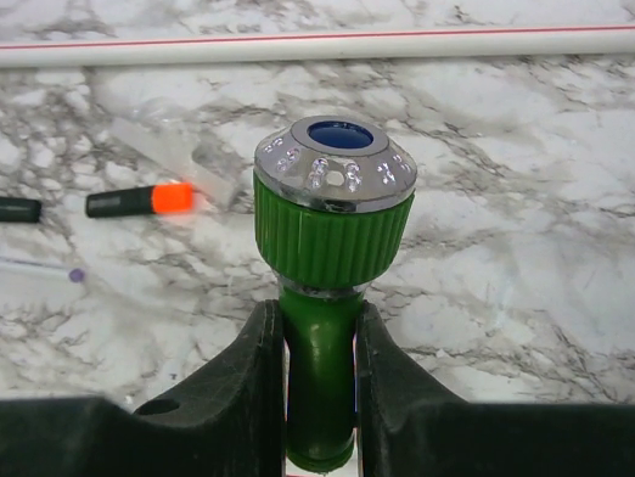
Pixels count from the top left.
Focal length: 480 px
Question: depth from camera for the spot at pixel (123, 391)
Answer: 43.1 centimetres

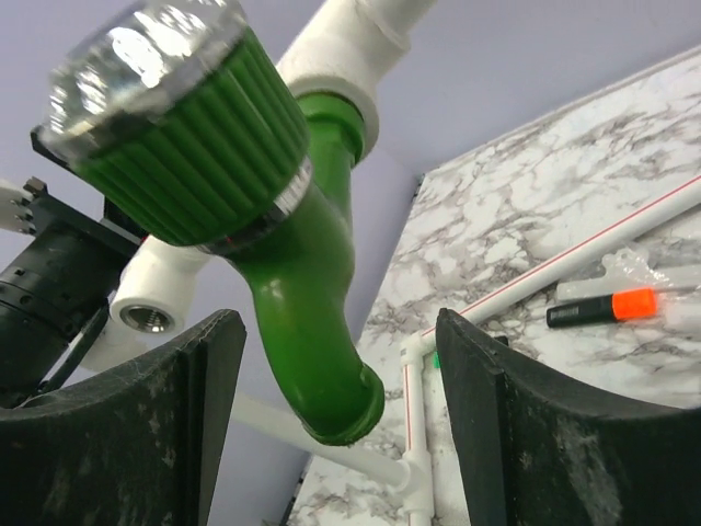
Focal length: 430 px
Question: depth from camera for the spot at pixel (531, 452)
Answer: 6.8 centimetres

